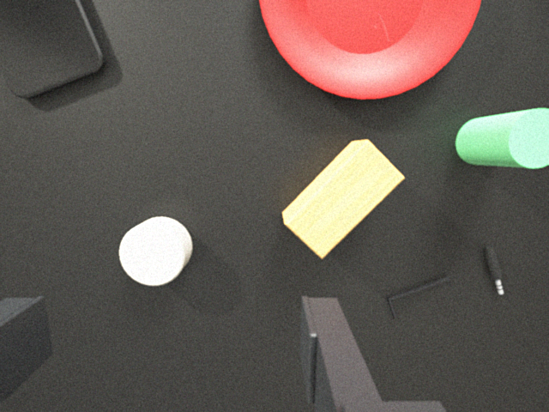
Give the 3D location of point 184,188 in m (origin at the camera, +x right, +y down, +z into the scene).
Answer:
(-0.069, -0.014, 0.246)

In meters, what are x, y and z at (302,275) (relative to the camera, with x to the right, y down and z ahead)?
(0.023, 0.056, 0.258)

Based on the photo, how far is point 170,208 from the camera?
0.248 meters

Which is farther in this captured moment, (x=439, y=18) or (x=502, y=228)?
(x=502, y=228)

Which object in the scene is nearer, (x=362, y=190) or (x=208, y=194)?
(x=362, y=190)

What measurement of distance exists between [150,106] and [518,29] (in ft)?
0.891

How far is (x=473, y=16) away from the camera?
21.1cm

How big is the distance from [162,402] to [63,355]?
9.2 centimetres

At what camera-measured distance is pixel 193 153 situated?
0.791 ft

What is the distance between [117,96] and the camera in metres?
0.234

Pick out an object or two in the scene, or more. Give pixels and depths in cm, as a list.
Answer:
- plug [494,268]: 25.3 cm
- hex key [411,291]: 25.9 cm
- block [341,196]: 20.6 cm
- cylinder [155,251]: 22.7 cm

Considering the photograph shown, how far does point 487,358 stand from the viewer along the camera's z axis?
27.3cm

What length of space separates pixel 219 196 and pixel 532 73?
249 millimetres

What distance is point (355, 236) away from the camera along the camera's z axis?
0.253 meters

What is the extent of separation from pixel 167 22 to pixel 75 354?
0.899 feet

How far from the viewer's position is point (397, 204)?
0.249 metres

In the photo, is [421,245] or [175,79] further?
[421,245]

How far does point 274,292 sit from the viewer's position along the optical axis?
0.261 metres
